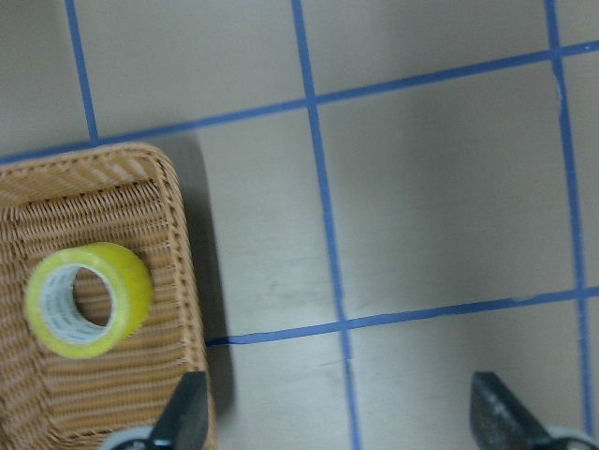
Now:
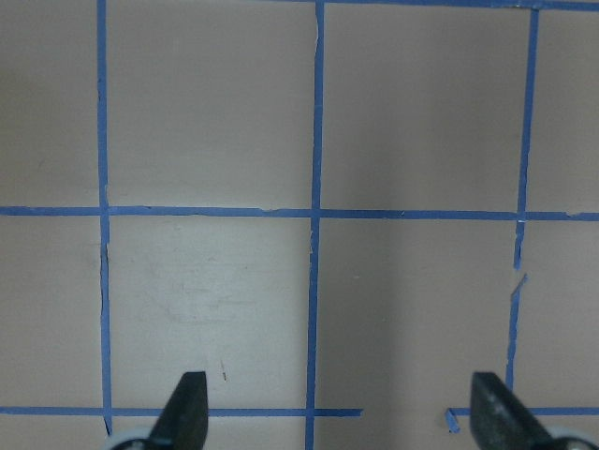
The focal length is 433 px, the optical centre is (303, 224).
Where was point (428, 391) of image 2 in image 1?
out of view
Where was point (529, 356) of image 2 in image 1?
out of view
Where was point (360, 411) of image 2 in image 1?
out of view
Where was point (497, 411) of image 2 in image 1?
on the gripper
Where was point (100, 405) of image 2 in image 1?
out of view
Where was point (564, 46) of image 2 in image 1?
out of view
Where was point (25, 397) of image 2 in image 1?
out of view
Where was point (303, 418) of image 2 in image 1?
out of view
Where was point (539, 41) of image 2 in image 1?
out of view
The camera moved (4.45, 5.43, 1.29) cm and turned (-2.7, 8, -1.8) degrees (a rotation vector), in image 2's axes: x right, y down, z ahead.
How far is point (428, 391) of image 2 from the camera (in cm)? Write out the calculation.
Same point in image 1: out of view, so can't triangulate
Depth ~ 51.8 cm
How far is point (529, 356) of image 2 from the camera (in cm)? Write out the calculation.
Same point in image 1: out of view, so can't triangulate
Depth ~ 51.8 cm
